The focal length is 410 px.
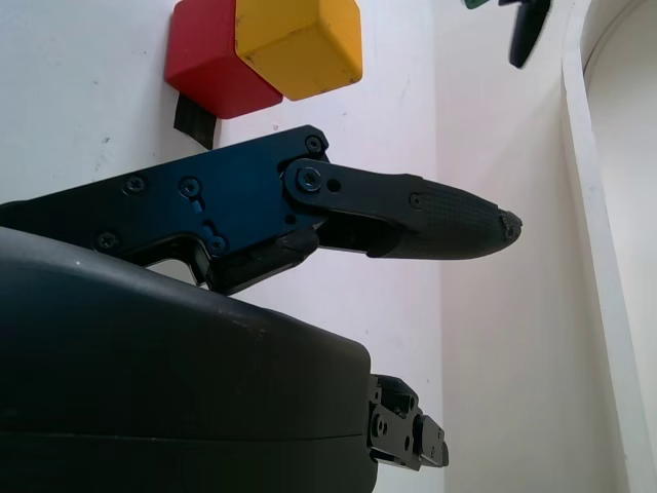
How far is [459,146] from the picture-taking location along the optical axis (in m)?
0.688

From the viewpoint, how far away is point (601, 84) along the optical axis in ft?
2.030

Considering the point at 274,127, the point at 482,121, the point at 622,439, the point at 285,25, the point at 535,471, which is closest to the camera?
the point at 285,25

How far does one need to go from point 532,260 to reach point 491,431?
22.6 cm

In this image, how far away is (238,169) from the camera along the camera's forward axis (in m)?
0.087

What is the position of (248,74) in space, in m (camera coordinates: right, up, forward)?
(-0.043, 0.085, 0.197)

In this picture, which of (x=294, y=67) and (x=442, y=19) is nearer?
(x=294, y=67)

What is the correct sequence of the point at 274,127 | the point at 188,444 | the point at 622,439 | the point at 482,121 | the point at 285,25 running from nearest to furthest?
the point at 188,444 → the point at 285,25 → the point at 274,127 → the point at 622,439 → the point at 482,121

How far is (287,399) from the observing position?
0.250 ft

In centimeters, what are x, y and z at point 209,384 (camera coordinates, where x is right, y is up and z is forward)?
(-2.1, -2.2, 6.5)

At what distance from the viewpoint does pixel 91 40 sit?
0.560 ft

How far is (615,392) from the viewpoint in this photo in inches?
14.71

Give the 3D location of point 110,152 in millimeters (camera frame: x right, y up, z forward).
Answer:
(-98, 41, 172)

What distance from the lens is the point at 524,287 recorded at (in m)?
0.531

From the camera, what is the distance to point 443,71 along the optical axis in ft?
2.510

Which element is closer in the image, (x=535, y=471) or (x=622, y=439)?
(x=622, y=439)

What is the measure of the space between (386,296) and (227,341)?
358mm

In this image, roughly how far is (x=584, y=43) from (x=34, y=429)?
0.736 meters

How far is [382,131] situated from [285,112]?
0.709ft

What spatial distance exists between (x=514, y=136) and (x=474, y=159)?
0.070 meters

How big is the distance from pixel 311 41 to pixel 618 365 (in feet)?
1.315

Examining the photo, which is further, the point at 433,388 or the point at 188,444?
the point at 433,388

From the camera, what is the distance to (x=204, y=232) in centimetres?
8.1
